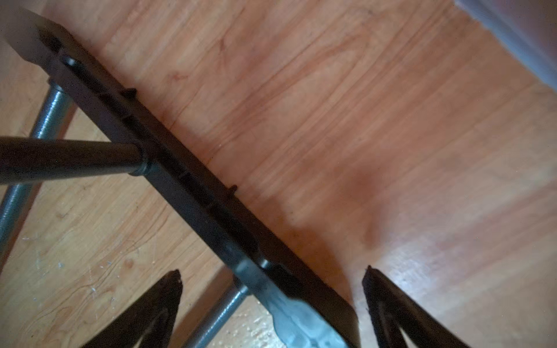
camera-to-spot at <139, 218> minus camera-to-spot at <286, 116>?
Looks like 28 mm.
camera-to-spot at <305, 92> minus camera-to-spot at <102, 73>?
Looks like -27 mm.
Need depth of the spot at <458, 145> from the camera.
Estimated at 99 mm.
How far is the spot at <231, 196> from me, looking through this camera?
Approximately 125 mm.
